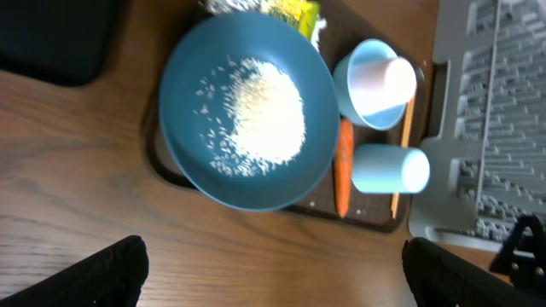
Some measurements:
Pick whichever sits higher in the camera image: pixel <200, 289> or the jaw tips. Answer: The jaw tips
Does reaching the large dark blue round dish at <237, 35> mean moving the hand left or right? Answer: Left
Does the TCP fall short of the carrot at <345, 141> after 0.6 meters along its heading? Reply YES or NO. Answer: NO
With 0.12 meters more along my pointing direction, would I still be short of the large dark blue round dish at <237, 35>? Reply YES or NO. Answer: YES
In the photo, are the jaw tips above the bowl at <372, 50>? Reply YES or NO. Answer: NO
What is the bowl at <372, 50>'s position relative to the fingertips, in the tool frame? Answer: Right by 0.132 meters, then up by 0.034 meters, then forward by 0.327 meters
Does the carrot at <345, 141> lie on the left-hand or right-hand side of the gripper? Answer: Right
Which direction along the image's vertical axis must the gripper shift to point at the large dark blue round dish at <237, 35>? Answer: Up
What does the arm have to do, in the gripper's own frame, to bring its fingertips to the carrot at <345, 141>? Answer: Right by 0.093 meters, then down by 0.074 meters, then forward by 0.264 meters
